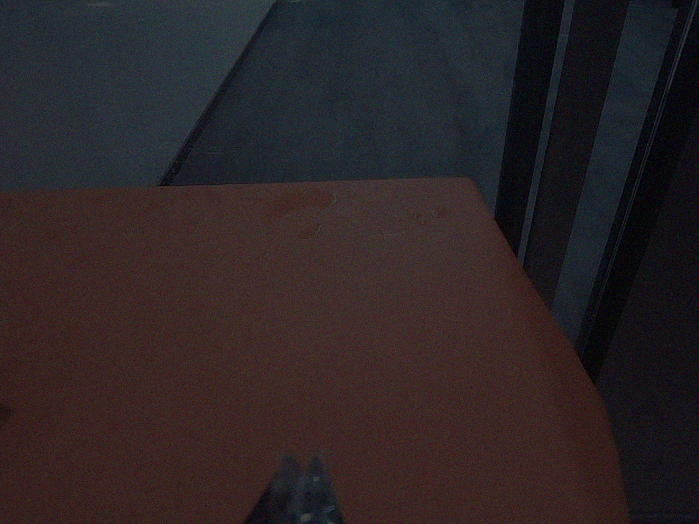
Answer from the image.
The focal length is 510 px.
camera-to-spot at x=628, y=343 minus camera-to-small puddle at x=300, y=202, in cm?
~11.3 cm
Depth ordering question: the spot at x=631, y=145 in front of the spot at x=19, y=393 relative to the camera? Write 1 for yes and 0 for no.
0
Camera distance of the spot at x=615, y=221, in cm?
~51.4 cm
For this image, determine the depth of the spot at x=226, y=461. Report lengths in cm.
~26.5 cm
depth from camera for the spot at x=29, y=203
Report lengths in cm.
~48.2 cm
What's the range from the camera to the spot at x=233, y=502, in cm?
~24.8 cm
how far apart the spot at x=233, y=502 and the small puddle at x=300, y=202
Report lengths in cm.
~27.4 cm
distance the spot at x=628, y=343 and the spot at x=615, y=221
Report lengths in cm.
~15.4 cm
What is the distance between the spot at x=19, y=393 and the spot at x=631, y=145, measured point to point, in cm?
~50.8 cm
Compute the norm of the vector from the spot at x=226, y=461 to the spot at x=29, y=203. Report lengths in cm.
~35.7 cm
